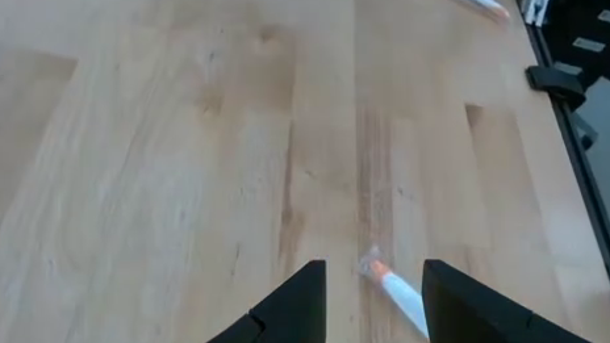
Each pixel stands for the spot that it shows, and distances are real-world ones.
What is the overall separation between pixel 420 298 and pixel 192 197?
14.1cm

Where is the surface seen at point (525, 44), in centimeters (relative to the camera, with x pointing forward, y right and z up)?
(41.1, 21.6, 12.5)

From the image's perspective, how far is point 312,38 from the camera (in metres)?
0.346

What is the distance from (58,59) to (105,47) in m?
0.029

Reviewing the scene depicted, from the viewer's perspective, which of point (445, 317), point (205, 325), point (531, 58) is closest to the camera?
point (445, 317)

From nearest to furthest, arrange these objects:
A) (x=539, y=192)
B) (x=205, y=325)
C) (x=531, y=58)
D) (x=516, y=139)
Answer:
(x=205, y=325) → (x=539, y=192) → (x=516, y=139) → (x=531, y=58)

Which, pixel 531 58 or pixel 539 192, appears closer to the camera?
pixel 539 192

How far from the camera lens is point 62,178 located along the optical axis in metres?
0.239

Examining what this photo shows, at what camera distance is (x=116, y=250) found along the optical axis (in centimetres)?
22.2

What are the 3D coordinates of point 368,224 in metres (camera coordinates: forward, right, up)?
(0.261, 0.040, -0.033)

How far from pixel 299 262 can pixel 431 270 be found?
14.8cm

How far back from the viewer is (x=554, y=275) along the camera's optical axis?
0.267 metres

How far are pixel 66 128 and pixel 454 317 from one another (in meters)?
0.248

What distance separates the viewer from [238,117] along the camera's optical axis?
28.7cm

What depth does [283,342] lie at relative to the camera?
0.064m

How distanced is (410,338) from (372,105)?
169mm

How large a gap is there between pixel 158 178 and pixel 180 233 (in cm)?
3.8

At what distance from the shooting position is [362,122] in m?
0.307

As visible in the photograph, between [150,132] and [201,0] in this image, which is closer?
[150,132]

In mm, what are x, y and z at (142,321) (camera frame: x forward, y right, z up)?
(205, -78, -72)

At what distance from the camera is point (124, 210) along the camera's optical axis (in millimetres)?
235

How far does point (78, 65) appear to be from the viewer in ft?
0.932

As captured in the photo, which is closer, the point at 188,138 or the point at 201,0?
the point at 188,138
